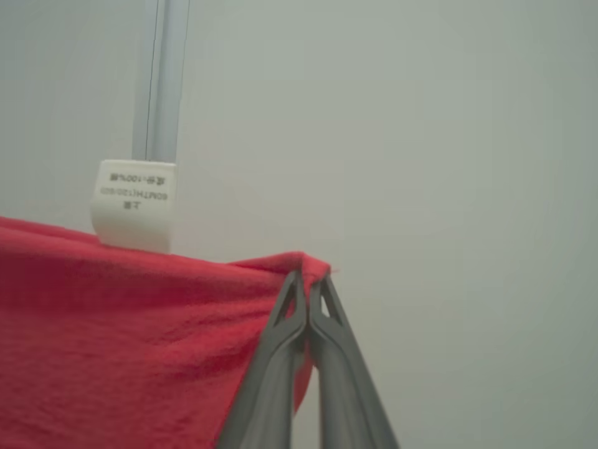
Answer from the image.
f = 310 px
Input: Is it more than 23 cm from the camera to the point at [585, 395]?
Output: yes
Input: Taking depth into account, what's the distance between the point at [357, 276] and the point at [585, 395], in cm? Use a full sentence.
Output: The Euclidean distance from the point at [357, 276] to the point at [585, 395] measures 32.6 cm.
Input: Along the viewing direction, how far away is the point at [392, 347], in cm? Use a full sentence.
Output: Looking through the camera, the point at [392, 347] is about 37.6 cm away.
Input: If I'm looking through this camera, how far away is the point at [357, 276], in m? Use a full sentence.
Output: The point at [357, 276] lies at roughly 0.383 m from the camera.
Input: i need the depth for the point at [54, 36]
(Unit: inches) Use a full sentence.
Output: Relative to the camera, the point at [54, 36] sits at a depth of 16.5 in.
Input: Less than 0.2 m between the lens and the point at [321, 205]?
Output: no
